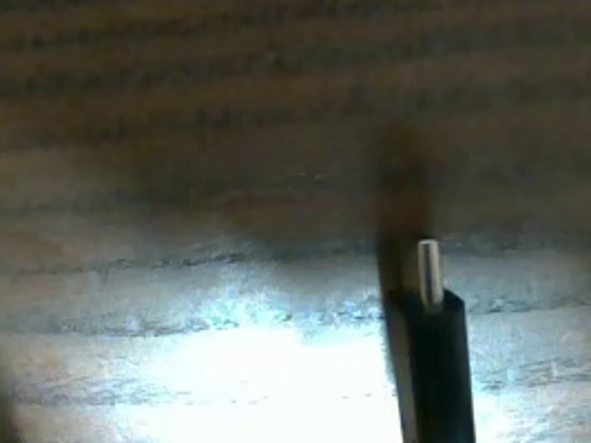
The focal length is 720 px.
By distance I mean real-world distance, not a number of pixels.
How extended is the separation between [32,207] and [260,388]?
3.4 cm

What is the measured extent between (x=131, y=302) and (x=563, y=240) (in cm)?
4.9

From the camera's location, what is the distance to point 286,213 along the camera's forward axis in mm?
77

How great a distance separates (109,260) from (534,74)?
0.159 feet

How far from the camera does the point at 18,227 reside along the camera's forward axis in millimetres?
77

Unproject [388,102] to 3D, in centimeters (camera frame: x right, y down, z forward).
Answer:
(0.9, -1.2, 7.2)

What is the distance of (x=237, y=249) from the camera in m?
0.079

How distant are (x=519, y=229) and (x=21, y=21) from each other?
5.4 centimetres

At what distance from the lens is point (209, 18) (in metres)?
0.068

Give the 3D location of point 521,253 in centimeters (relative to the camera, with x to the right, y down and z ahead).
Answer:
(2.5, 0.4, 8.0)

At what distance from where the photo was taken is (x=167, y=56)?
6.9cm

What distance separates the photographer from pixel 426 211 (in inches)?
3.04

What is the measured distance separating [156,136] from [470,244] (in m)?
0.036

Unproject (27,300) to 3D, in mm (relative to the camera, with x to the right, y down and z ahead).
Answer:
(-30, 9, 82)

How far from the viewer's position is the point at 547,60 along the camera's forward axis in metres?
0.070

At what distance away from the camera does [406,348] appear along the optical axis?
82 millimetres

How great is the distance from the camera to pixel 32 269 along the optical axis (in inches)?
3.14
